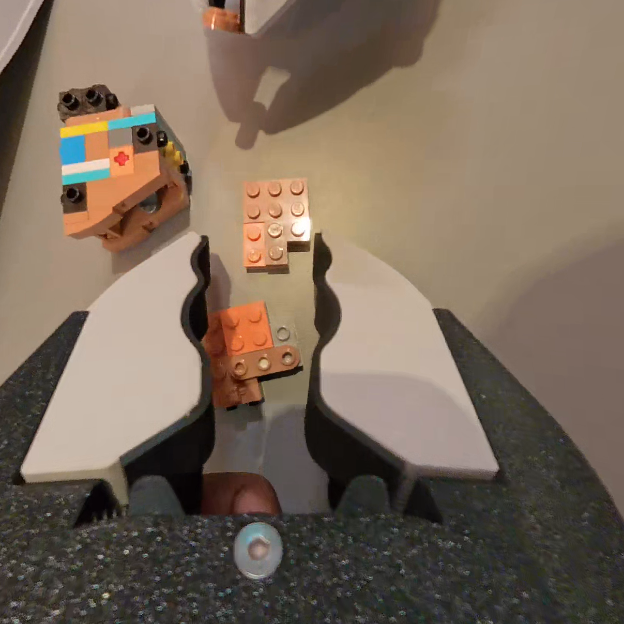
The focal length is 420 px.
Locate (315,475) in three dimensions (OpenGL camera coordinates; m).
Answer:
(-0.001, -0.054, -0.151)

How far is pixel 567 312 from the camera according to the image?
154 mm

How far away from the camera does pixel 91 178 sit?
120 millimetres

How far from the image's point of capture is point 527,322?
6.05 inches

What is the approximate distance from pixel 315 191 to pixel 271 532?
0.406 ft

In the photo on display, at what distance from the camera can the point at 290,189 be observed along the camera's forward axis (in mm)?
150

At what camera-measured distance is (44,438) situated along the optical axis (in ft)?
0.21

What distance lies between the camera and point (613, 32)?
0.515 ft

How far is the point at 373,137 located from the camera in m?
0.15

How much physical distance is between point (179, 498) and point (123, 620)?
107 mm

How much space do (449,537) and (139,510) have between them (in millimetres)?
40

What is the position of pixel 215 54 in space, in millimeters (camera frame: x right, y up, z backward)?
(-40, 106, -155)

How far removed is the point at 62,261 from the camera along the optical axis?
0.15 m

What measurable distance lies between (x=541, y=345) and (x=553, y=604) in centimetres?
11.1

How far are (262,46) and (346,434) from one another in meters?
0.15

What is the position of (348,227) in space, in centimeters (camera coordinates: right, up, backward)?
(1.2, 3.3, -15.4)

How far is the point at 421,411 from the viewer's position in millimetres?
76
